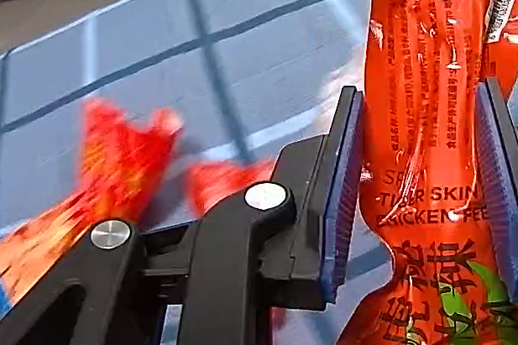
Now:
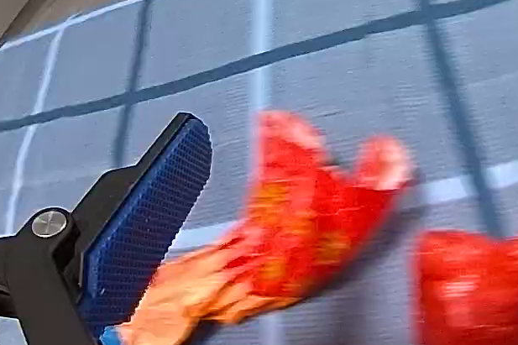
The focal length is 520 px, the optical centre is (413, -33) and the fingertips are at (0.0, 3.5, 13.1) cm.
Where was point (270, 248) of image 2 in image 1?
[97, 190]
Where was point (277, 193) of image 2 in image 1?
[97, 149]
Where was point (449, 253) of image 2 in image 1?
[208, 173]
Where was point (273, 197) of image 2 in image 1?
[94, 153]
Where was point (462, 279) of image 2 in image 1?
[215, 185]
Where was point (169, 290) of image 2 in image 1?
[35, 240]
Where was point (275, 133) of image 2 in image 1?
[92, 109]
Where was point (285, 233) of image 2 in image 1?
[105, 177]
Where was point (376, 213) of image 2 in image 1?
[164, 156]
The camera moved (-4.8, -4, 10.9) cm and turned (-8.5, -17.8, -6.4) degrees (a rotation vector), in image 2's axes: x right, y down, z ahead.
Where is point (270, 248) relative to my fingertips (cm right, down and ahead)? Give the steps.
In image 1: (97, 190)
Lens distortion: noticeable, but triangulation still works here
With the camera's turn undone = (97, 190) rotated by (8.5, 17.8, 6.4) degrees = (282, 60)
Shift in y = 60 - 248 = -188 px
Pixels from centre = 60 - (-33) = 93 px
Depth = (focal length * move down - pixels from centre * move ahead) / shift = (520 * (-4) - 93 * 10.9) / (-188) = (-2080 - 1013.7) / (-188) = -3093.7 / (-188) = 16.5 cm
Right of the camera: about -5.2 cm
Down from the camera: about 10.3 cm
Offset = (right, down, depth) - fingertips = (-5.2, 10.3, 16.5) - (0.0, 3.5, 13.1) = (-5.2, 6.8, 3.4) cm
Between the fingers? no
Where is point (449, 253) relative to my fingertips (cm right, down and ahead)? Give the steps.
In image 1: (208, 173)
Lens distortion: noticeable, but triangulation still works here
With the camera's turn undone = (208, 173) rotated by (8.5, 17.8, 6.4) degrees = (369, 64)
Shift in y = 64 - 253 = -189 px
Pixels from centre = 64 - (-33) = 97 px
Depth = (focal length * move down - pixels from centre * move ahead) / shift = (520 * (-4) - 97 * 10.9) / (-189) = (-2080 - 1057.3) / (-189) = -3137.3 / (-189) = 16.6 cm
Right of the camera: about 1.3 cm
Down from the camera: about 10.3 cm
Offset = (right, down, depth) - fingertips = (1.3, 10.3, 16.6) - (0.0, 3.5, 13.1) = (1.3, 6.8, 3.5) cm
Between the fingers? no
